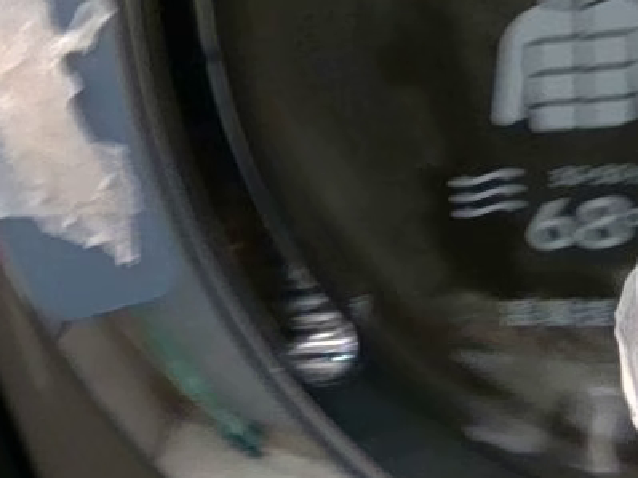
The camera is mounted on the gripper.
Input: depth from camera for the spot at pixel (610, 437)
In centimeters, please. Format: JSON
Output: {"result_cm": 32.1}
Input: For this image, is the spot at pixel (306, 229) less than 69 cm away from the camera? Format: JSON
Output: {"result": true}
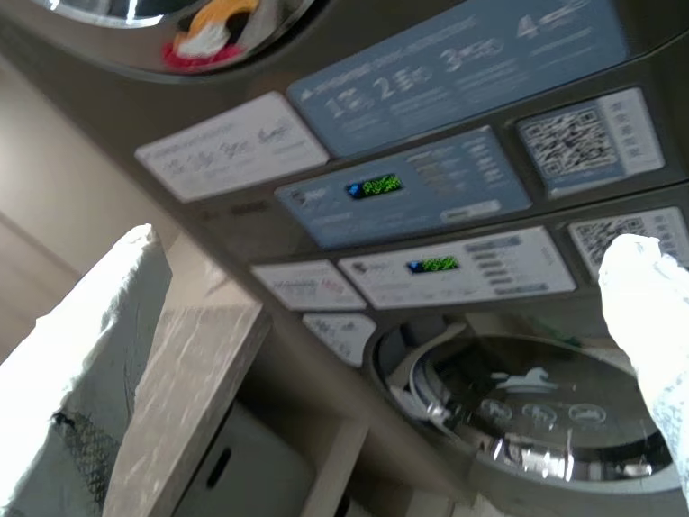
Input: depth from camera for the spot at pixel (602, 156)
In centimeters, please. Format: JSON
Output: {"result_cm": 52.9}
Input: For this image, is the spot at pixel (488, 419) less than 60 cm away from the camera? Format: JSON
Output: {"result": false}
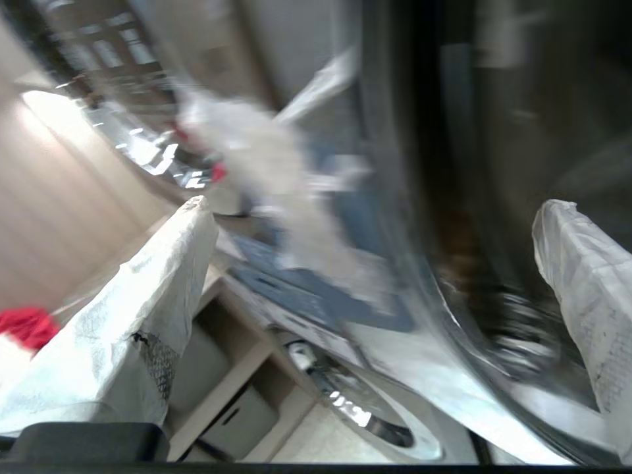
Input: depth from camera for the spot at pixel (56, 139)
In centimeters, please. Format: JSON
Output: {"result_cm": 166.1}
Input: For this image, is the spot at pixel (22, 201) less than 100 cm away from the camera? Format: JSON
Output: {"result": false}
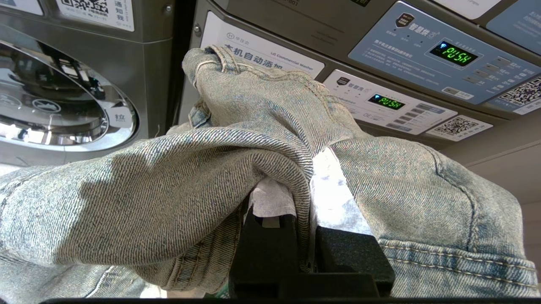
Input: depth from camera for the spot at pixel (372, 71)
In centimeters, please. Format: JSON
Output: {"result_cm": 44.2}
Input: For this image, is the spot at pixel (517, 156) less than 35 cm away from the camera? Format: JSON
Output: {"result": false}
